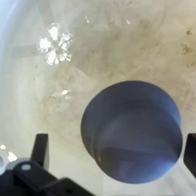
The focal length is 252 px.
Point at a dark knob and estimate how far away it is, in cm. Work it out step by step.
Position in the image: (132, 132)
Opposite edges: (126, 81), (136, 184)
Span in the image = √((136 − 126)² + (184 − 81)²) = 103 px
Actual span ≈ 6.2 cm
Distance = focal length × actual span / span in the image = 252 × 6.2 / 103 = 15.2 cm
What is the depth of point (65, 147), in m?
0.287
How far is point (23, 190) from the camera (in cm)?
10.9
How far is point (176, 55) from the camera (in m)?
0.242
